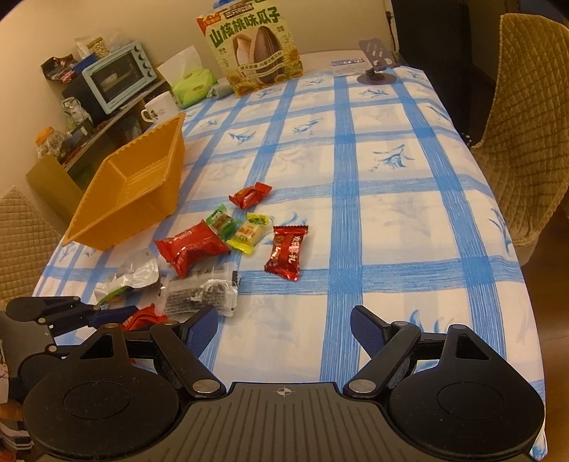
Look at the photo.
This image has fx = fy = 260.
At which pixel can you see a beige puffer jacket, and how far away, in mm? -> Not in this picture
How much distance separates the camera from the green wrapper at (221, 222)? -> About 284 mm
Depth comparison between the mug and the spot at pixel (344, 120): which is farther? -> The mug
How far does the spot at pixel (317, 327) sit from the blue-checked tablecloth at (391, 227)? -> About 115 mm
